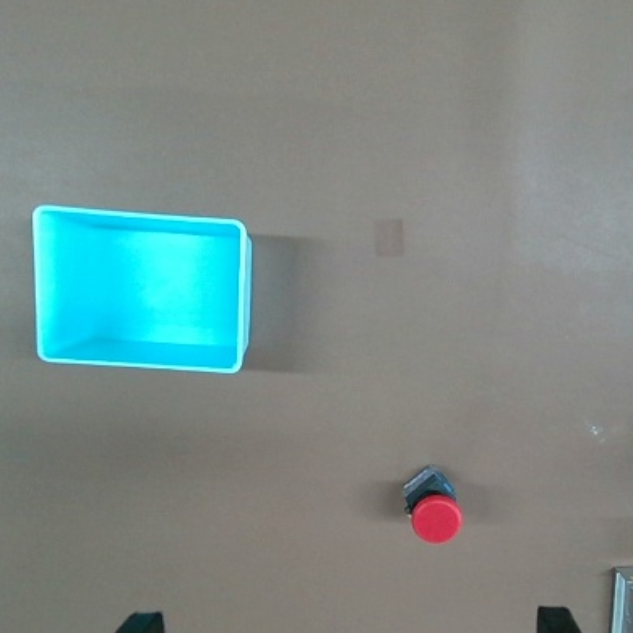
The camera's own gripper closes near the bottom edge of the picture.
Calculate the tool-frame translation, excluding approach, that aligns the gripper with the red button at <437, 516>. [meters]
0.043 right and 0.066 down
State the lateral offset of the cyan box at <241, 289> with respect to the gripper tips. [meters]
0.102 left
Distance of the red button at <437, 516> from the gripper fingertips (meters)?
0.325
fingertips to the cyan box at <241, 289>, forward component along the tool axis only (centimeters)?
30.6
